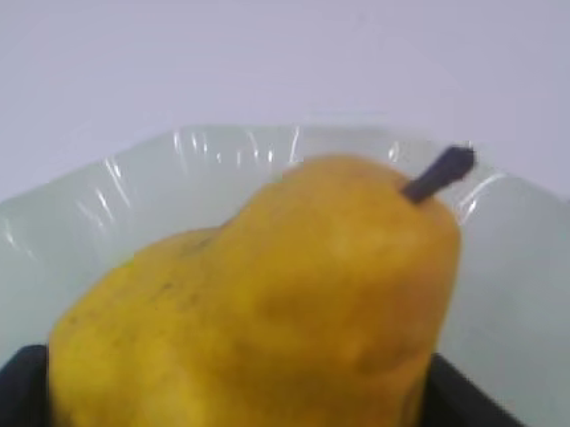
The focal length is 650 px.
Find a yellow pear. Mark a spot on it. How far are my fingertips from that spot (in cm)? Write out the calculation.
Where the fingertips would meet: at (231, 396), depth ≈ 12.0 cm
Yellow pear: at (237, 373), depth ≈ 8.9 cm
Ahead = object depth - fingertip depth = 8.9 - 12.0 = -3.1 cm
Right of the fingertips ≈ 0.0 cm
Down from the fingertips ≈ -1.2 cm
Straight-line distance = √(ahead² + right² + down²) = √((-3.1)² + 0.0² + (-1.2)²) = 3.3 cm
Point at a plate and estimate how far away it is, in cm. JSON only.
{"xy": [544, 325], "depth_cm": 18.4}
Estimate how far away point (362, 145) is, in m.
0.220
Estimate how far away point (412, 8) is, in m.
0.400
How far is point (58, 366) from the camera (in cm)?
10.4
